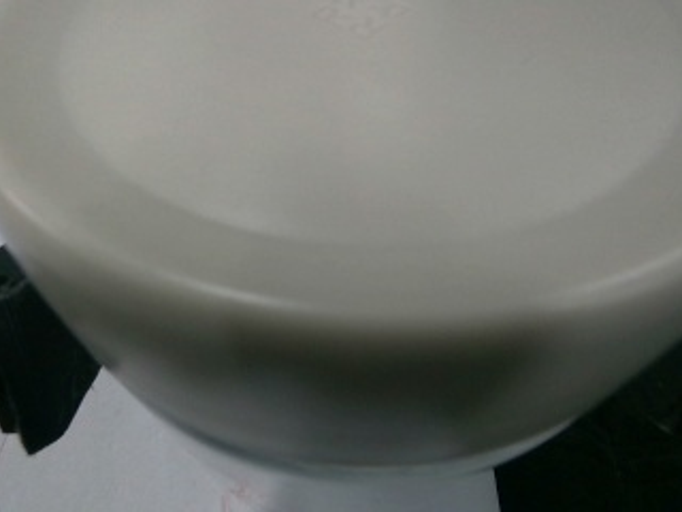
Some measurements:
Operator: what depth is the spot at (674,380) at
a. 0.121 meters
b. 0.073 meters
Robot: b
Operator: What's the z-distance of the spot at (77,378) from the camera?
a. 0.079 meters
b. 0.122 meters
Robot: a
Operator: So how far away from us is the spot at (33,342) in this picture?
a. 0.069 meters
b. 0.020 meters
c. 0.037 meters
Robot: a
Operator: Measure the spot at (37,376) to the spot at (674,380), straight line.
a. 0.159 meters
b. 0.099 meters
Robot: b
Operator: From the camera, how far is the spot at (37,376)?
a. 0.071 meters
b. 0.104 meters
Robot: a
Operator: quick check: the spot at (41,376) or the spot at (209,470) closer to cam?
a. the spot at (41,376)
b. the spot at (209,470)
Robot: a
